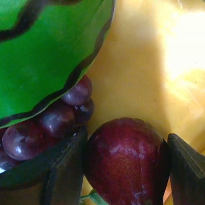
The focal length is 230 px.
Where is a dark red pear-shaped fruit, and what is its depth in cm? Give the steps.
Location: (126, 170)
Edge pixels: (83, 169), (167, 181)
Size in pixels = √((167 - 83)² + (181 - 169)²) = 85 px
Physical size ≈ 4.6 cm
Distance = focal length · physical size / size in pixels = 230 · 4.6 / 85 = 12.4 cm
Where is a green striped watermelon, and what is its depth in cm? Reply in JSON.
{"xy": [13, 52], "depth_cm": 7.5}
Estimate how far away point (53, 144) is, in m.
0.115
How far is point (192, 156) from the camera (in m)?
0.100
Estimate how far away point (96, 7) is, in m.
0.091
